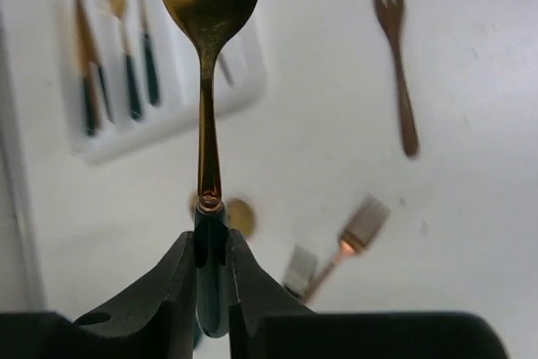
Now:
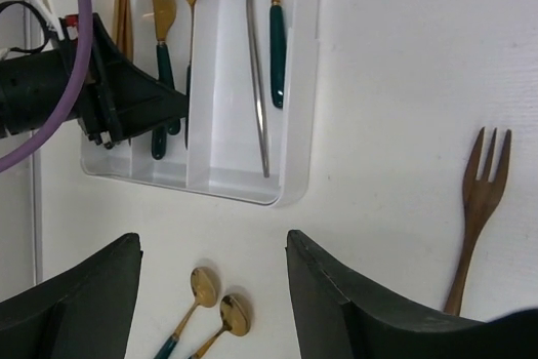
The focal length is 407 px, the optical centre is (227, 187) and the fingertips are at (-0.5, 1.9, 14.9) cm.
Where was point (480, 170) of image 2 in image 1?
out of view
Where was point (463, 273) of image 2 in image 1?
[402, 79]
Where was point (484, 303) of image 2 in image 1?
[429, 90]
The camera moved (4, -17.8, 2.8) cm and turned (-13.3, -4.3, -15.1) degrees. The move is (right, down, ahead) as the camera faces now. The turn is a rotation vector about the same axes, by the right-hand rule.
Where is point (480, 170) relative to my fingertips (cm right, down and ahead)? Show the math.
In image 1: out of view, so can't triangulate
Depth by eye ≈ 26.2 cm
Right of the camera ≈ 16.5 cm
Down from the camera ≈ -1.1 cm
From the fingertips = (right, down, depth) − fingertips = (16.5, -1.1, 26.2) − (-0.5, 1.9, 14.9) = (17.0, -3.0, 11.3) cm
Between the fingers? no
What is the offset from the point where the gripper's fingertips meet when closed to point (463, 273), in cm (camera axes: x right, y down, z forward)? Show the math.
In image 1: (402, 79)
Lens distortion: small
With the camera's turn undone = (402, 79) rotated by (13.3, 4.3, 15.1) degrees = (494, 26)
Shift in y = 26 − 273 = -247 px
Pixels from centre = 26 − 187 = -161 px
Depth = (focal length × move down − pixels from centre × move ahead) / shift = (407 × (-17.8) − (-161) × 2.8) / (-247) = (-7244.6 − (-450.8)) / (-247) = -6793.8 / (-247) = 27.5 cm
Right of the camera ≈ 16.2 cm
Down from the camera ≈ 5.9 cm
From the fingertips = (right, down, depth) − fingertips = (16.2, 5.9, 27.5) − (-0.5, 1.9, 14.9) = (16.7, 4.0, 12.6) cm
Between the fingers? no
